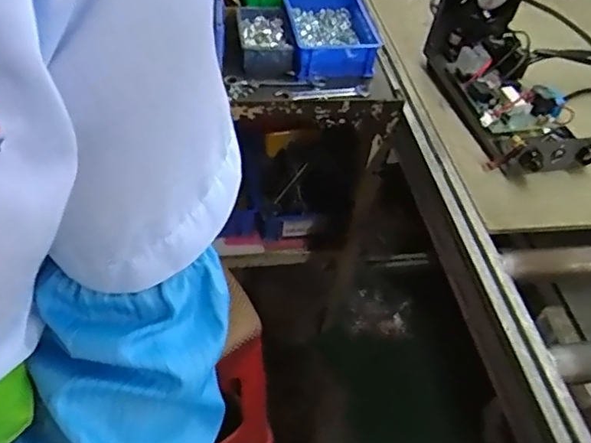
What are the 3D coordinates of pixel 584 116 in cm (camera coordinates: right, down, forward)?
(48.8, -17.7, 97.5)

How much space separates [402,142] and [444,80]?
0.16 metres

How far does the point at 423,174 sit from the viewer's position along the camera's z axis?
0.90m

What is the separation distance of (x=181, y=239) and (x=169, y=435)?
0.375 feet

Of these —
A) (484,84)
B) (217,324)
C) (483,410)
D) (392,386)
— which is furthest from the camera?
(392,386)

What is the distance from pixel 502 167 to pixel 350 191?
0.54 m

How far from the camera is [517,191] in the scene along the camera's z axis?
0.86 meters

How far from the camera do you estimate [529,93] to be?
3.104 feet

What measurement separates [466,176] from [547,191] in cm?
13.0

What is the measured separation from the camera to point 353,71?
101.1 cm

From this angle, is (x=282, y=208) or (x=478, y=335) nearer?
(x=478, y=335)

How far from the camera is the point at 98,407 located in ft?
0.92

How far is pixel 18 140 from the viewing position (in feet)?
0.51

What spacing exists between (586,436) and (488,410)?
843mm

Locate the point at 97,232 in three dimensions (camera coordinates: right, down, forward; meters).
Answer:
(-0.086, 0.005, 0.240)

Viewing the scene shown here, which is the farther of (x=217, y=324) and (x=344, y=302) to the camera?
(x=344, y=302)

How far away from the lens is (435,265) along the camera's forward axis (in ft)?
5.02

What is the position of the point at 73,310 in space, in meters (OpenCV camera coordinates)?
(-0.117, 0.047, 0.291)

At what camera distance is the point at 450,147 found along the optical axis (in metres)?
0.92

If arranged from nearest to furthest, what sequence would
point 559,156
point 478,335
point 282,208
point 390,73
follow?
point 478,335, point 559,156, point 390,73, point 282,208

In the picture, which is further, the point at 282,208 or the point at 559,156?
the point at 282,208

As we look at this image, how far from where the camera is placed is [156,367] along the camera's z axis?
279 mm

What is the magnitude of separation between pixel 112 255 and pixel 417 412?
57.21 inches
